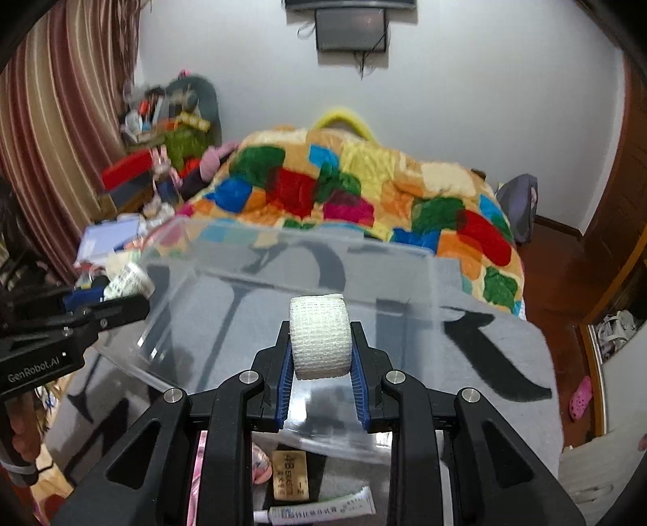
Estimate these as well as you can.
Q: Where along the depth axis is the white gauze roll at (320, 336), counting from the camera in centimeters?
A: 10.0
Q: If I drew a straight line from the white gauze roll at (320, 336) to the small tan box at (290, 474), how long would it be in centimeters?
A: 11.7
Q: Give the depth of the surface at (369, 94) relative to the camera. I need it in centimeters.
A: 120.5
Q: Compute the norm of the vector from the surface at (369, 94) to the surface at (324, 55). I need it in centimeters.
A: 37.3
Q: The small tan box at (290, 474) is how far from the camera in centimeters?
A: 12.7
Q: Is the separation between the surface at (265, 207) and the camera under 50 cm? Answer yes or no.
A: no
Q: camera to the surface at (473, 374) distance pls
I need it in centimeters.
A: 18.1
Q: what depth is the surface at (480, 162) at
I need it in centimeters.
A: 128.9
